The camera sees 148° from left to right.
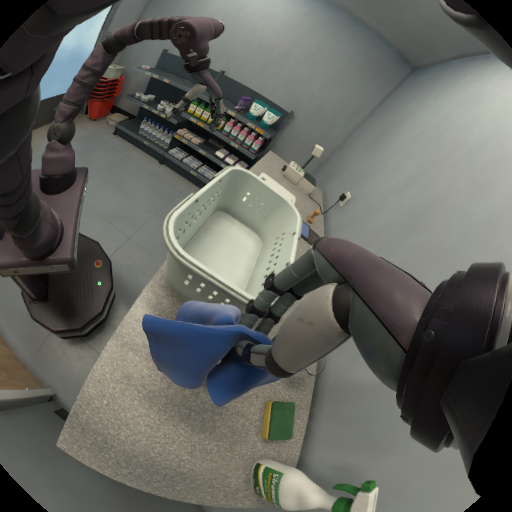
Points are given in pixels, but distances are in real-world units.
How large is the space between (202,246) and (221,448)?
0.483 metres

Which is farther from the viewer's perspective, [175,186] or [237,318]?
[175,186]

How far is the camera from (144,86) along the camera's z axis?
5.425 ft

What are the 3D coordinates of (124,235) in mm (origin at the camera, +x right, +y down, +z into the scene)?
(-1013, -158, 1295)

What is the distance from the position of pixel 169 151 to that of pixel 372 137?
197.7cm

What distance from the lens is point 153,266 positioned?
4.333 ft

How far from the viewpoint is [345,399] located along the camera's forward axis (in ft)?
1.160

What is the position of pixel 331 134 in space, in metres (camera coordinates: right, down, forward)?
(0.790, -1.272, 1.708)

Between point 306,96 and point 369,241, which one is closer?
point 369,241

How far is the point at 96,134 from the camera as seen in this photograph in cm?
158.8

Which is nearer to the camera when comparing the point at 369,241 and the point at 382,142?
the point at 369,241

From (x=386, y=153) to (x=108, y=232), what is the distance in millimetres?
1927

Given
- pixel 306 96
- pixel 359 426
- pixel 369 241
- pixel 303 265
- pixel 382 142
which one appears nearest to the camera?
pixel 303 265

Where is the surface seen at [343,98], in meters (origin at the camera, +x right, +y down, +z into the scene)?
(0.874, -1.573, 1.409)

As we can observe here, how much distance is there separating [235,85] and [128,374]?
234.9cm

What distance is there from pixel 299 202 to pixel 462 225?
81.0 cm

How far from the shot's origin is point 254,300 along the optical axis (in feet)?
0.570

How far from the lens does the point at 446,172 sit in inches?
15.63

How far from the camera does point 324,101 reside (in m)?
1.492

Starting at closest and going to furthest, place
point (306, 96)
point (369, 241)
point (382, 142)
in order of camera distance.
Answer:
point (369, 241), point (382, 142), point (306, 96)

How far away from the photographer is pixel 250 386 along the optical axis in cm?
16.4

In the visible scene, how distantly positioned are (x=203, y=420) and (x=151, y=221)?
62.09 inches

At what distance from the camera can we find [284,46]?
1.168 meters
